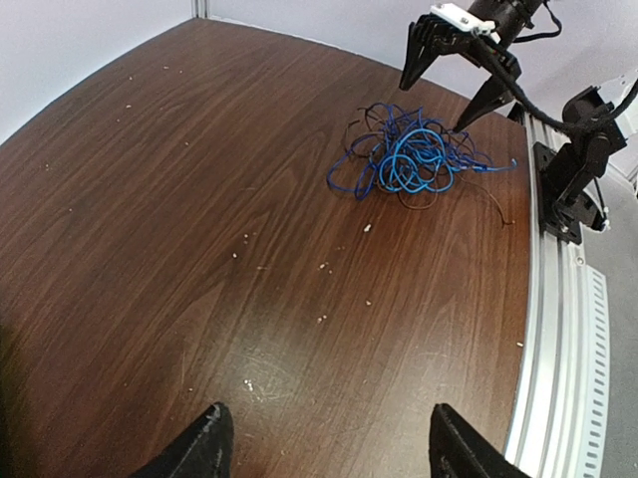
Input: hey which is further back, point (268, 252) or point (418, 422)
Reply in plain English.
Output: That would be point (268, 252).
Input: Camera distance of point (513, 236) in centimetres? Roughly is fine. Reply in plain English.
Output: That's 34 centimetres.
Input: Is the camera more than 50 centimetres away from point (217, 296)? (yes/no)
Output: No.
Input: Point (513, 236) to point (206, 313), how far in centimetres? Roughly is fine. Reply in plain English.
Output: roughly 33 centimetres
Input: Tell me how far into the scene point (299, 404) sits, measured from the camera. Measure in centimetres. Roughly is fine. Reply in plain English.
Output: Somewhere near 22 centimetres.
